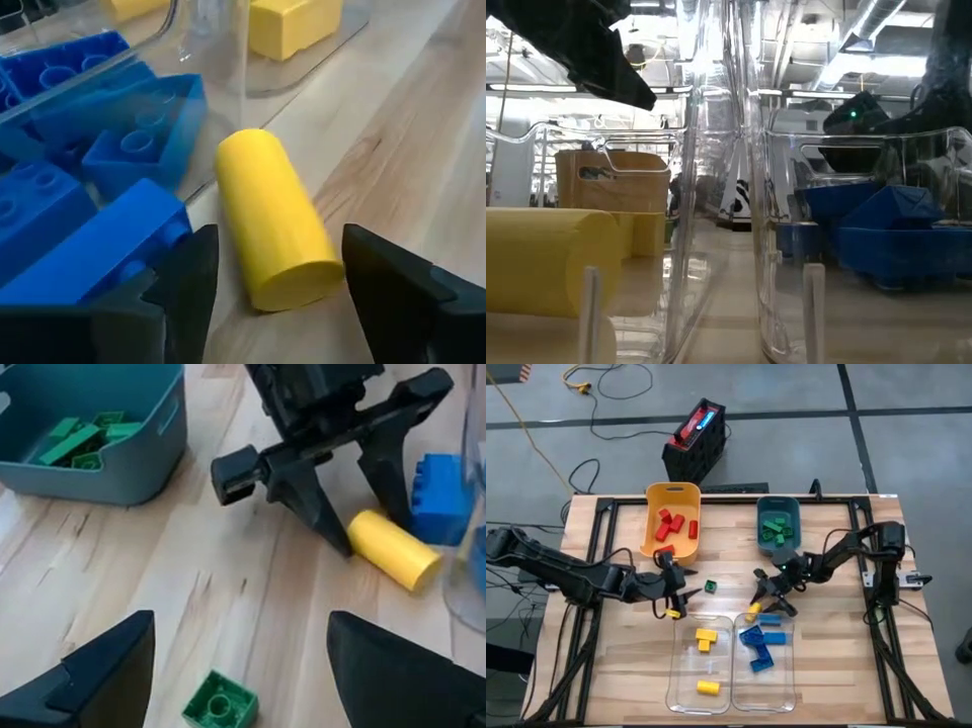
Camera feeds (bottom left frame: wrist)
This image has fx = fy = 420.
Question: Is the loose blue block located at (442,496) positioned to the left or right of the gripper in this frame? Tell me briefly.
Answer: Right, no doubt.

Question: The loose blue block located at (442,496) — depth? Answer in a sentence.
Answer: It's about 29.3cm away.

